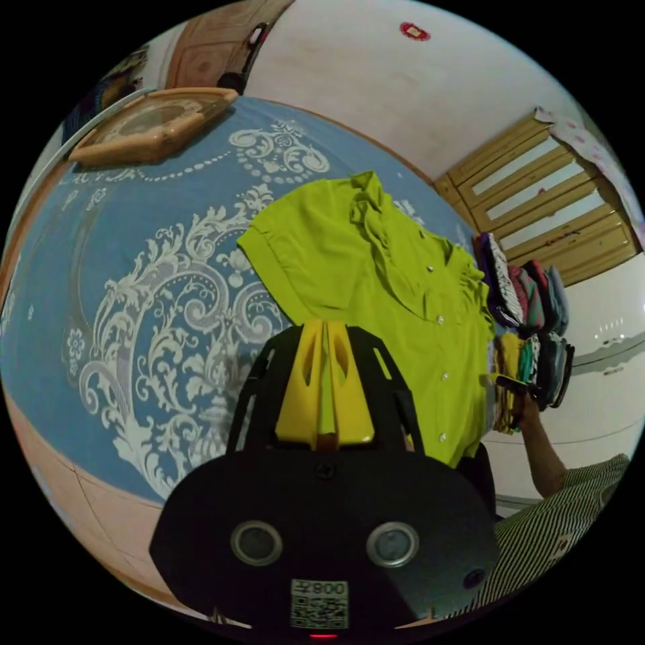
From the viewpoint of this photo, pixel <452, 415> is 41.8 cm away.
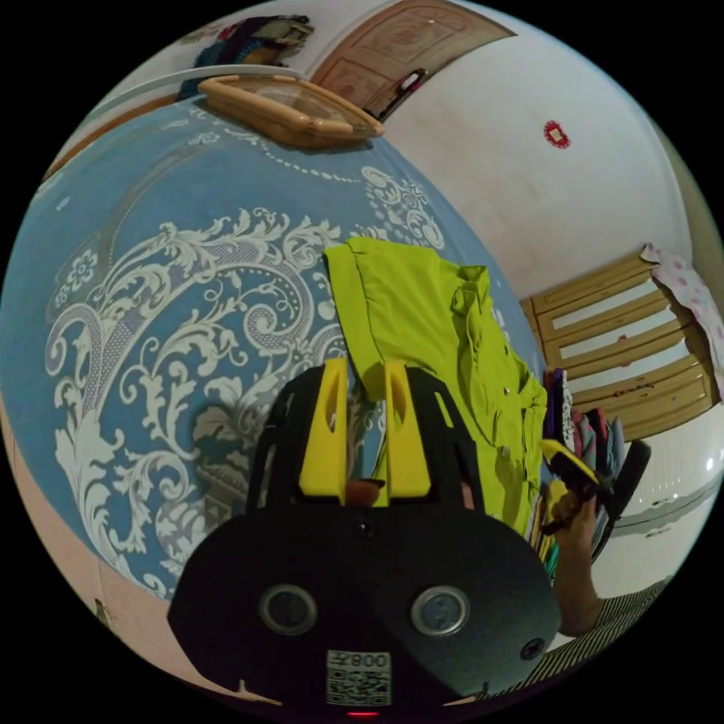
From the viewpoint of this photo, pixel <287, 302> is 21.1 cm away.
